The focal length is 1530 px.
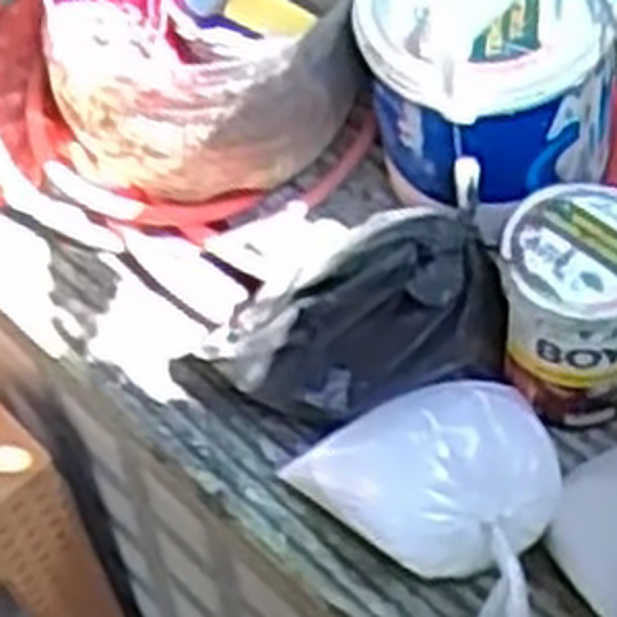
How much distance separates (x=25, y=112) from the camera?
1200 millimetres

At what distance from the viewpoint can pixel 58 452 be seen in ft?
4.17

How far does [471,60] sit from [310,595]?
379 mm

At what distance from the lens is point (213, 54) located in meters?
1.07

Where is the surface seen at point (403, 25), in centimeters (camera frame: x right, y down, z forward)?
(6.5, -19.4, 104.6)

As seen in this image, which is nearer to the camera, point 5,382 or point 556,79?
point 556,79

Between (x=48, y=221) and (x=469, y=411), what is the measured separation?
0.38 metres

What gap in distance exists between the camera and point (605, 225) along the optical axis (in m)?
1.02

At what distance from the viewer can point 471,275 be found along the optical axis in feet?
3.35

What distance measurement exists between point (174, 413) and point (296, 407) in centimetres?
9.8

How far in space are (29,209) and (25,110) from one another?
81 millimetres

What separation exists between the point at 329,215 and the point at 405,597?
33.6 centimetres

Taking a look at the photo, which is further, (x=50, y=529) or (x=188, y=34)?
(x=50, y=529)

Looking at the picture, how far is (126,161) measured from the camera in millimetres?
1160

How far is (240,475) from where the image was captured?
109.1 cm

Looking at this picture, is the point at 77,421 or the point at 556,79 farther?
the point at 77,421

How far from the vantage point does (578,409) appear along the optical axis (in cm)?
108.8

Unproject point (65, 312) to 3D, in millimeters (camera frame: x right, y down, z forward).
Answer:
(-186, 3, 1163)

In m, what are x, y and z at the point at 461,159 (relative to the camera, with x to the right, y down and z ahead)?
(0.105, -0.103, 1.060)

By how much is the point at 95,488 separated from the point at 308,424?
0.27m

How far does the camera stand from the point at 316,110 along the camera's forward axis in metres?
1.12
